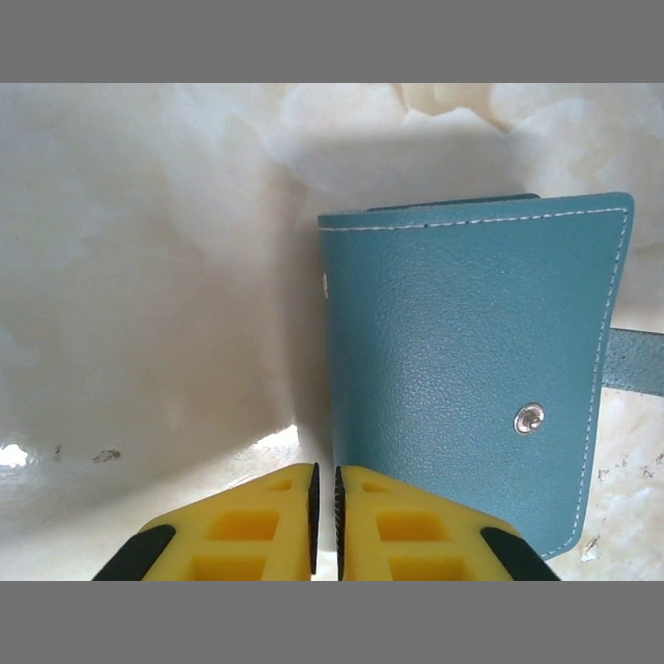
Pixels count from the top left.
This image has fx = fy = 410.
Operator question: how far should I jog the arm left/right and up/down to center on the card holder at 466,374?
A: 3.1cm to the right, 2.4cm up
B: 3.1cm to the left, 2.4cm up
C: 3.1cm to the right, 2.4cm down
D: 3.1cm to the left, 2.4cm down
A
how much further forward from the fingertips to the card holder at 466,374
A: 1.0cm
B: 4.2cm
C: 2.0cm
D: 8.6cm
A
